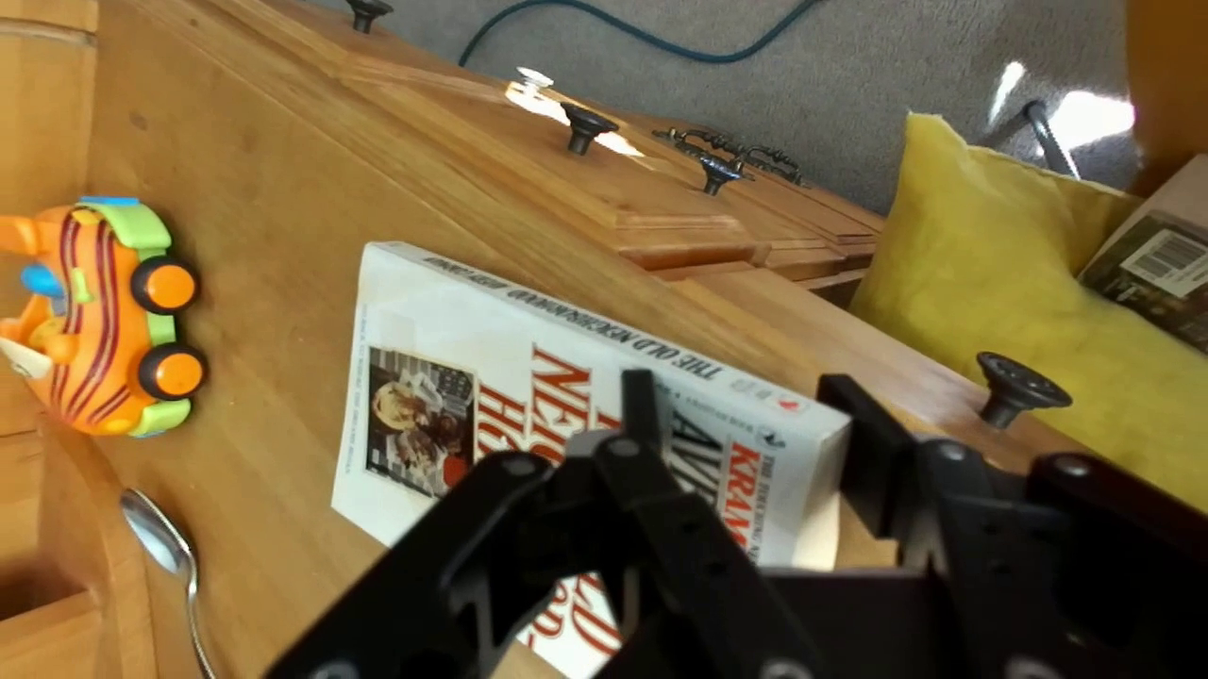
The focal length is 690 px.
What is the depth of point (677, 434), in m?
0.17
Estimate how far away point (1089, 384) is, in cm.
35.7
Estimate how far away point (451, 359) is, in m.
0.21
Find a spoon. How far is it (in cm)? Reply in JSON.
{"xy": [161, 534], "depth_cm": 38.7}
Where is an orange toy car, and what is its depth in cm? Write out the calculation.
Location: (103, 320)
Edge pixels: (104, 196), (104, 436)
Size in the image = 436 - 196 = 240 px
Real size: about 11.8 cm
Depth = focal length * real size / size in the image = 690 * 11.8 / 240 = 33.9 cm
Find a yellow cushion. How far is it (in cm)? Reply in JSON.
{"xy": [992, 255], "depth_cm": 37.9}
